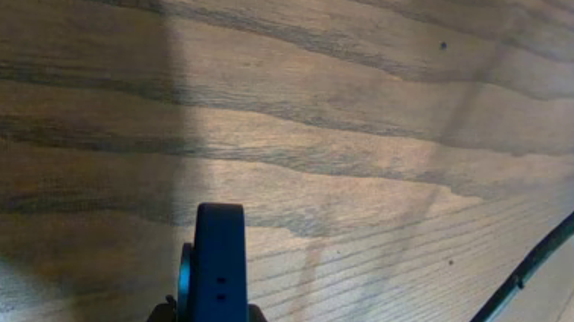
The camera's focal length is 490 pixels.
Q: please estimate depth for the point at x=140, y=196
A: About 10.2 centimetres
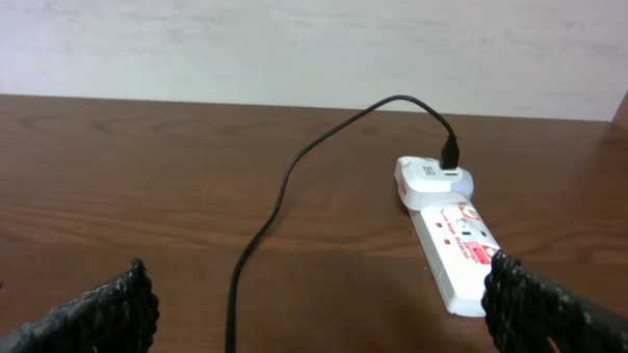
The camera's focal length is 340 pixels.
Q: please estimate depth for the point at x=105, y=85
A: About 58.2 centimetres
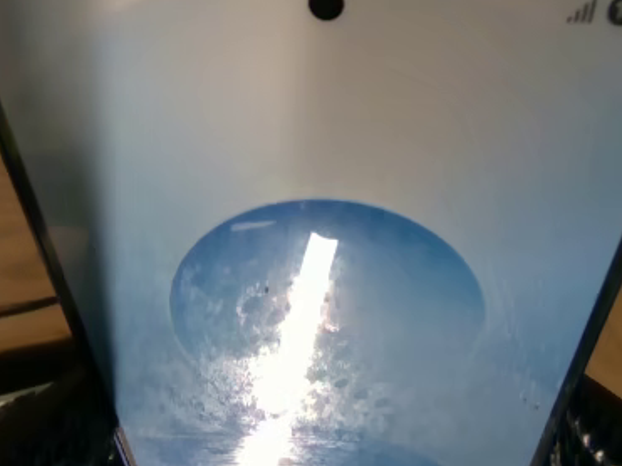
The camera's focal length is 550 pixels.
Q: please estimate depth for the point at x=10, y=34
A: About 6.2 centimetres
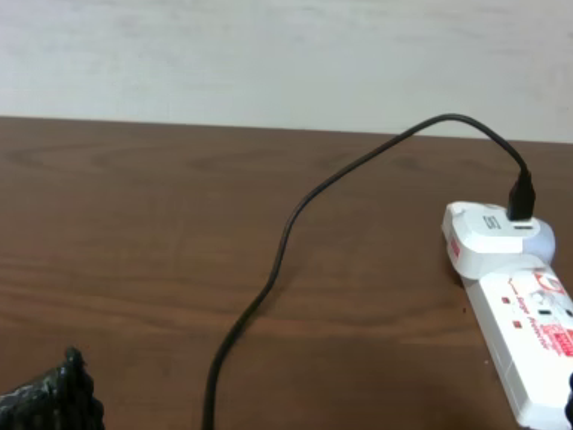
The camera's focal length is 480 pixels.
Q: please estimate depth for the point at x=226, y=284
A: About 35.9 centimetres
